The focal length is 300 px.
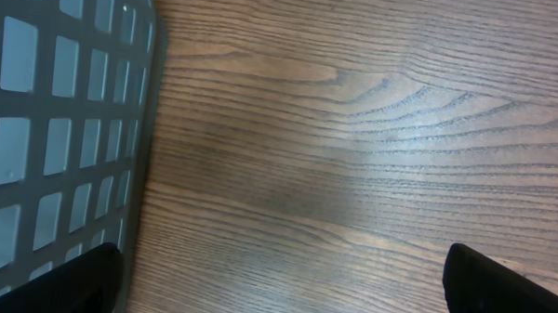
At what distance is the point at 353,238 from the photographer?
0.808ft

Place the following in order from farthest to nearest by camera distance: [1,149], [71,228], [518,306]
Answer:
[71,228] → [1,149] → [518,306]

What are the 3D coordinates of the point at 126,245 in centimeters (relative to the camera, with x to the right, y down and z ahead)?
(-12.5, 7.3, 24.7)

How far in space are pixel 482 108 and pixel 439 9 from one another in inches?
3.19

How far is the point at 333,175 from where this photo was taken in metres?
0.24

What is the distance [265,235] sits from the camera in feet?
0.84

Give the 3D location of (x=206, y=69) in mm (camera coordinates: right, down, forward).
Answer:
(-60, -73, 250)

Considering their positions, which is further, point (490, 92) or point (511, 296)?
point (490, 92)

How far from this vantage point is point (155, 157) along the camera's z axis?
10.32 inches

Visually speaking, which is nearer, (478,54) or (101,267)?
(101,267)

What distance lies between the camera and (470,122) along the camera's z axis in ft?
0.75

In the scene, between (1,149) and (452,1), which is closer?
(1,149)

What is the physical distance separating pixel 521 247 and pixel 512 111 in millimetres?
105

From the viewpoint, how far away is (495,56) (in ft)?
0.73

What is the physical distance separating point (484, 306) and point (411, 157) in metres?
0.17

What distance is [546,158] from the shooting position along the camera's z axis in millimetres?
223

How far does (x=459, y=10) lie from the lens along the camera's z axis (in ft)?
0.73

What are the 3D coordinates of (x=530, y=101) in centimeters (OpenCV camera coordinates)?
(18.7, -4.1, 22.1)

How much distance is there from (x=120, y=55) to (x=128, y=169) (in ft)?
0.26

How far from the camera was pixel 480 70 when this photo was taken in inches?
8.80

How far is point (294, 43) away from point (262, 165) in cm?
10.2

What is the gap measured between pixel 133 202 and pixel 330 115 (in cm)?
17.4

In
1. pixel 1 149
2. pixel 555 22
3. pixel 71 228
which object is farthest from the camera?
pixel 555 22
